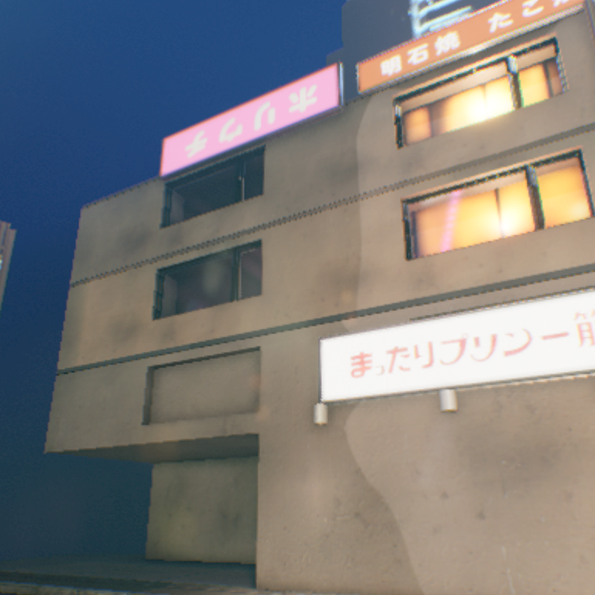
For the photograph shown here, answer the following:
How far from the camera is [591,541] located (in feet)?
24.7

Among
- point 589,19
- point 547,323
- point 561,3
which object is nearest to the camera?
point 547,323

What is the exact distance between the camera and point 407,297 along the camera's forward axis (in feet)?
35.1

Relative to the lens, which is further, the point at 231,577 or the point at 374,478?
the point at 231,577

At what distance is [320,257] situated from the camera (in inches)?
482

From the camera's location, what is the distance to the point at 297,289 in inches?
481

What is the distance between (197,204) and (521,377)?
11392 mm

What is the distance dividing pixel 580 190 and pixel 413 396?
5482mm

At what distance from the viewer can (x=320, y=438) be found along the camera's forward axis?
10.5 metres

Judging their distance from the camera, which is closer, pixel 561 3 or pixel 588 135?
pixel 588 135

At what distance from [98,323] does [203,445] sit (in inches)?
205

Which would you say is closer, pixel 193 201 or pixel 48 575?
pixel 48 575

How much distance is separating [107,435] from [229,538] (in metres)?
5.44

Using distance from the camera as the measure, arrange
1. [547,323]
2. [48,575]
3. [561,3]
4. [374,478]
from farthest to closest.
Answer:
[48,575] → [561,3] → [374,478] → [547,323]

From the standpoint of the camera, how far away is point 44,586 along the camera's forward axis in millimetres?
10567

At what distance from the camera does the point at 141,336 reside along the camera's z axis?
47.0 feet

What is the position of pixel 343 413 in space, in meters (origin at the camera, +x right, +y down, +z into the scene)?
(0.99, 2.54, 10.43)

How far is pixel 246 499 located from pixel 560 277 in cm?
1165

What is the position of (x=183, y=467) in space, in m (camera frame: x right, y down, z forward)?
(-4.14, 6.21, 17.44)

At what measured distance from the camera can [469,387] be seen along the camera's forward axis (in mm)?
9148

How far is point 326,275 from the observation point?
470 inches

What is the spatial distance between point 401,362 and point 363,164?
209 inches

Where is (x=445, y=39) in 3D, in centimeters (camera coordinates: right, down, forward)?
(360, -616, 1259)
